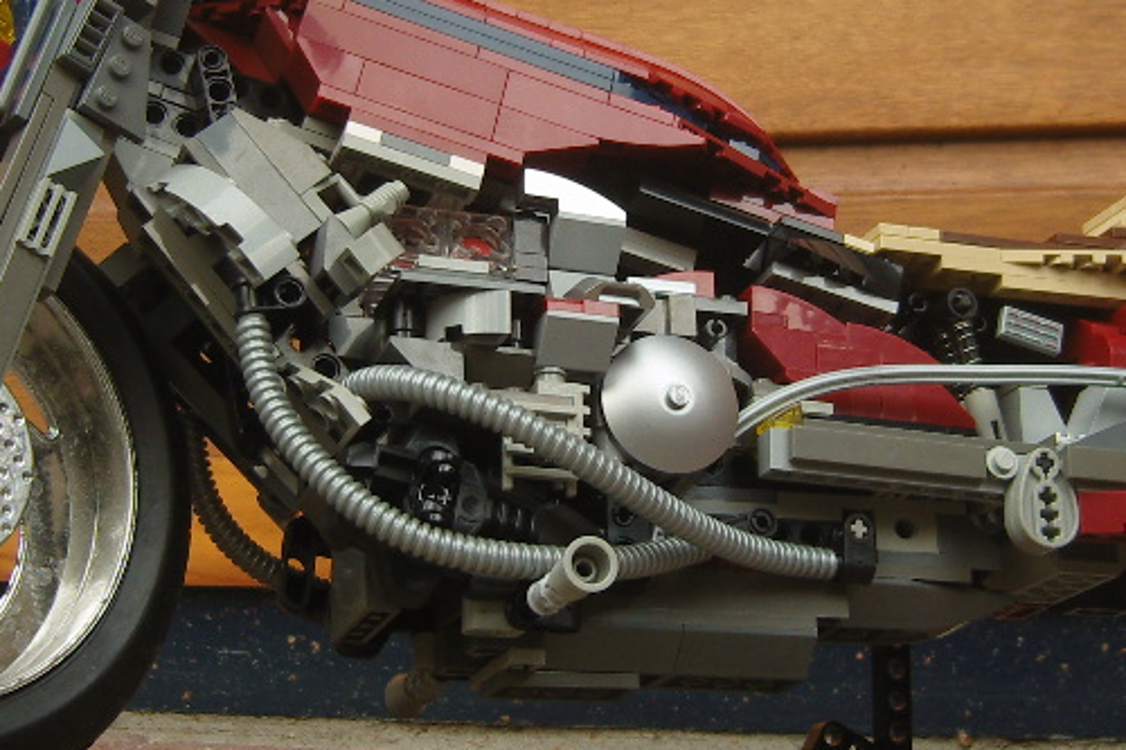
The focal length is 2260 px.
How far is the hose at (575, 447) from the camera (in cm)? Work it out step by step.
Opposite edges: (243, 379), (835, 577)
Real size ~ 13.9 cm
Size in the image = sqrt((835 - 243)**2 + (577 - 379)**2) = 624 px
Distance = focal length * real size / size in the image = 2260 * 13.9 / 624 = 50.3 cm
